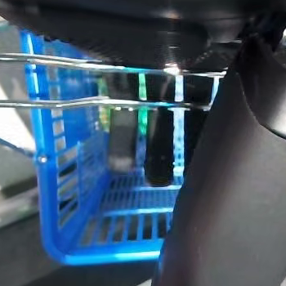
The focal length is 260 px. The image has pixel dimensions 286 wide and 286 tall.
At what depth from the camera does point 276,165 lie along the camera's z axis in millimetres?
60

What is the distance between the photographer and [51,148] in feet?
0.895

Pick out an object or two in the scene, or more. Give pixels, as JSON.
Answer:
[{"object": "wire handle", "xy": [67, 62]}]

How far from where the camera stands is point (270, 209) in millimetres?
65

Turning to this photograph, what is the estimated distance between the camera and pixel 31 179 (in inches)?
26.52

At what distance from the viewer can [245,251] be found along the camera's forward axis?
7.2 cm
